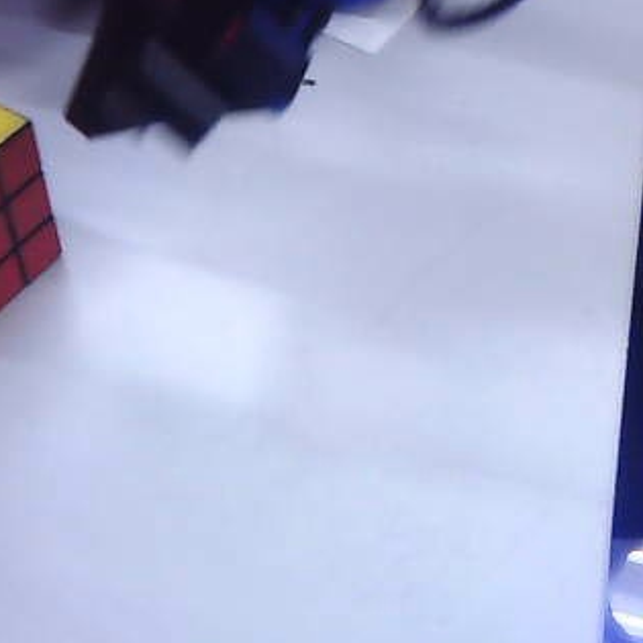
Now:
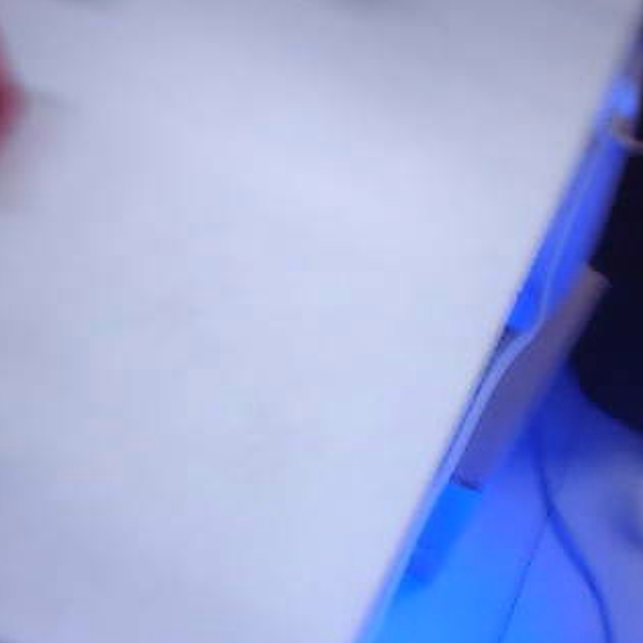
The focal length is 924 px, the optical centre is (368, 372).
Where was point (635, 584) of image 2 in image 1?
out of view
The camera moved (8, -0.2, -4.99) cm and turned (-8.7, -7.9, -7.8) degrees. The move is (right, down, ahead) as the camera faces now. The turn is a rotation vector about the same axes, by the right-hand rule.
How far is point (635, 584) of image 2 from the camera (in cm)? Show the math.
Same point in image 1: out of view, so can't triangulate
Estimated depth ≈ 114.0 cm
